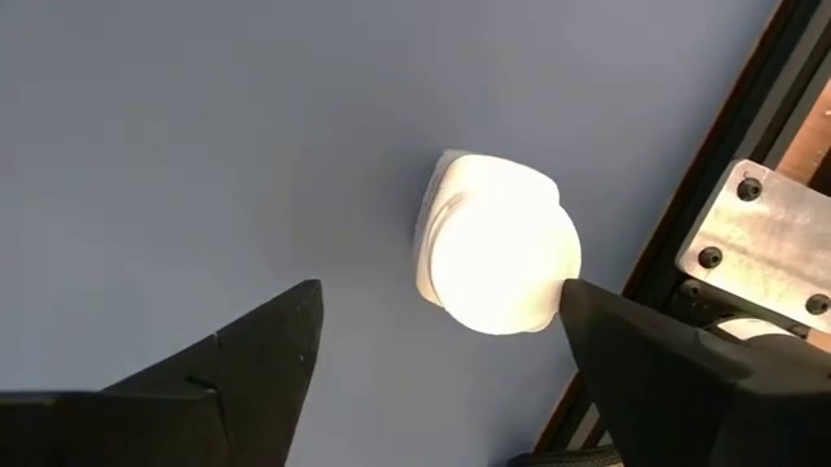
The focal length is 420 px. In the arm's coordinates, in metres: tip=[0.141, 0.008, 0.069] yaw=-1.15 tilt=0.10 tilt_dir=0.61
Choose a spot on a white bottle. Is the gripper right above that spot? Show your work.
White bottle: pixel (497, 241)
Going straight down, the gripper lands at: (452, 301)
Offset right in the image: about 0.011 m
Offset up in the image: about 0.017 m
Image right, in the arm's axes = (cos(yaw), sin(yaw)) = (cos(-1.15), sin(-1.15)) = (0.408, -0.913)
Image up, in the arm's axes = (-sin(yaw), cos(yaw)) = (0.913, 0.408)
Move = offset right * image right + offset up * image up = 0.011 * (0.408, -0.913) + 0.017 * (0.913, 0.408) = (0.020, -0.003) m
Goal = tip + move = (0.141, 0.008) + (0.020, -0.003) = (0.161, 0.005) m
Distance to move = sqrt(0.020^2 + (-0.003)^2) = 0.02022 m
Lined up (within 0.02 m)? 0.02022 >= 0.02, so no
